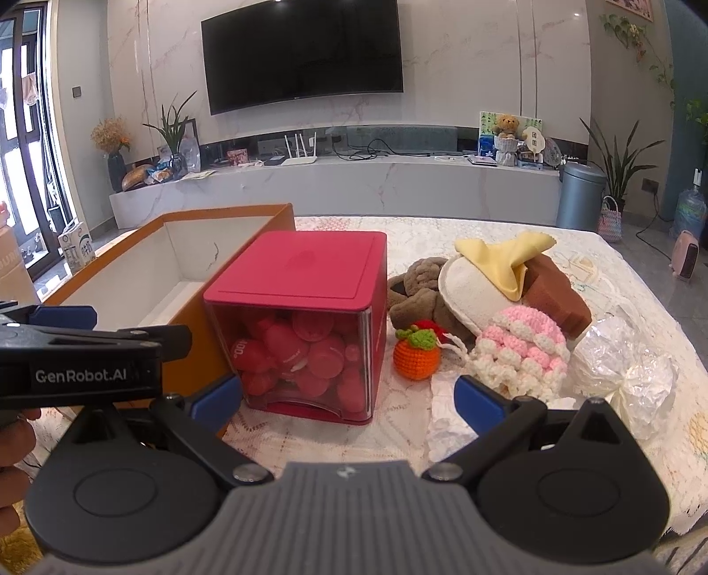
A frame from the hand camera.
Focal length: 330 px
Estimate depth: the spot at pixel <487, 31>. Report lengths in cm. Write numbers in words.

One hundred twenty-four centimetres.

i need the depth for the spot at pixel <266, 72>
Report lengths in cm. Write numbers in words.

One hundred fifty-three centimetres.

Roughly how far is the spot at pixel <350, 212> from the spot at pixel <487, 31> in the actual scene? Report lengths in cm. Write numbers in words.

One hundred thirty-four centimetres.

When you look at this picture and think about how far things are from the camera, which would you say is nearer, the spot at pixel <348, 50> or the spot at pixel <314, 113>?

The spot at pixel <348, 50>.

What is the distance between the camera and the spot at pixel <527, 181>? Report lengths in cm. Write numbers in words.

One hundred forty-seven centimetres.

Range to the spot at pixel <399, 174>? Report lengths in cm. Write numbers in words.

One hundred sixty-three centimetres.

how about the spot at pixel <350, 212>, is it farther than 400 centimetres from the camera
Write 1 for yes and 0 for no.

0

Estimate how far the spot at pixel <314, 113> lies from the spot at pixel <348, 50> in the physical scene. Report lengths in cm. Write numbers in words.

Forty-five centimetres.

